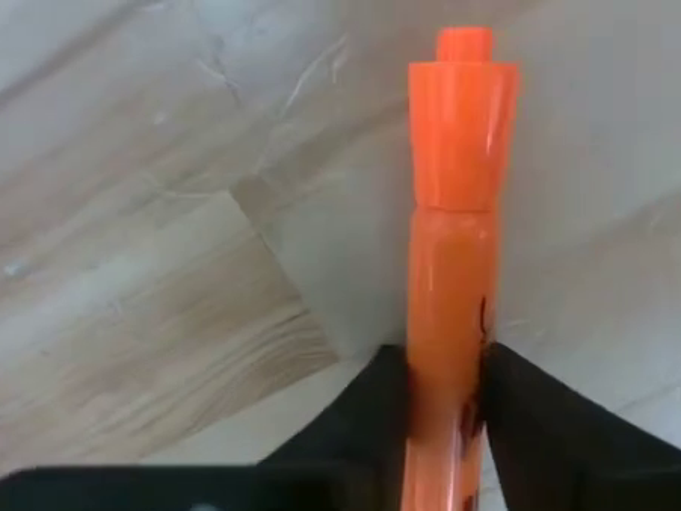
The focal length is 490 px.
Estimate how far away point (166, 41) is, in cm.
8.3
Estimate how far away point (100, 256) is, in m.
0.10
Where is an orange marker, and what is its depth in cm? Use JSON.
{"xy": [444, 227], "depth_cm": 8.6}
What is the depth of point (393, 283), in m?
0.10
